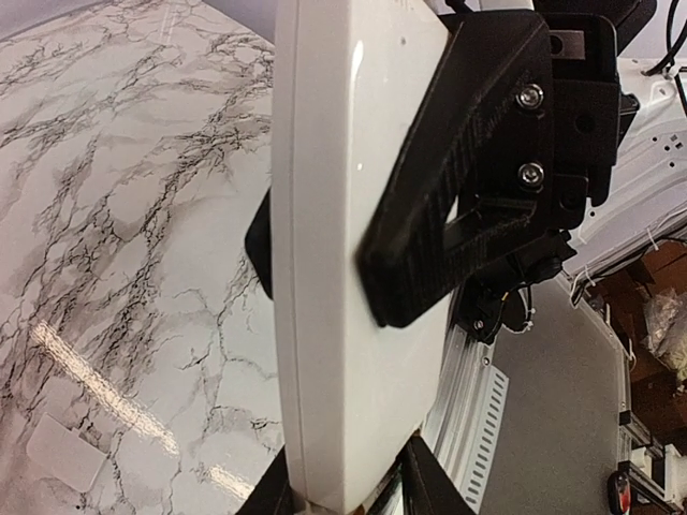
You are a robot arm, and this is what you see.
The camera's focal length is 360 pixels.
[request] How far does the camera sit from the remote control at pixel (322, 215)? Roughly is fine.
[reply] approximately 0.05m
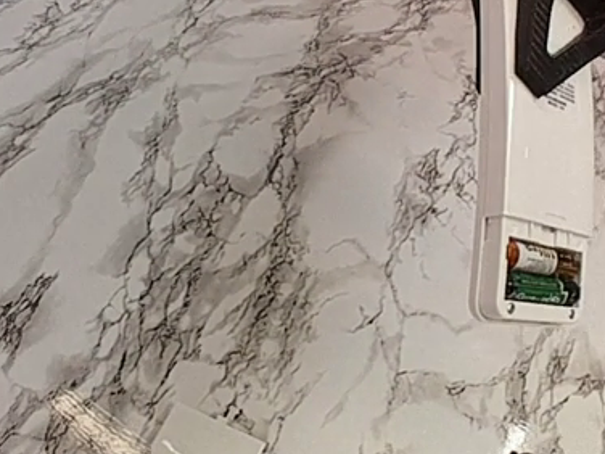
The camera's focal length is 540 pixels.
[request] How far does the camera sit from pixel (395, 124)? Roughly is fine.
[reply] approximately 0.45m
